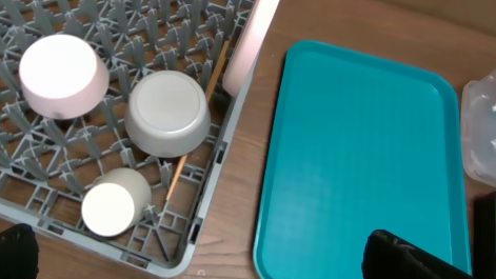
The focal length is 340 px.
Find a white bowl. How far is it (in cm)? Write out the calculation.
Pixel: (62, 75)
Edge pixels: (43, 38), (81, 114)
Span in the image = sqrt((81 - 43)**2 + (114 - 38)**2) = 85 px
Actual span ~ 11.2 cm
Depth = focal length * actual span / span in the image = 340 * 11.2 / 85 = 44.8 cm
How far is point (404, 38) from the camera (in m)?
0.642
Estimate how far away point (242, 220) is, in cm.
48.1
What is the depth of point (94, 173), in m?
0.481
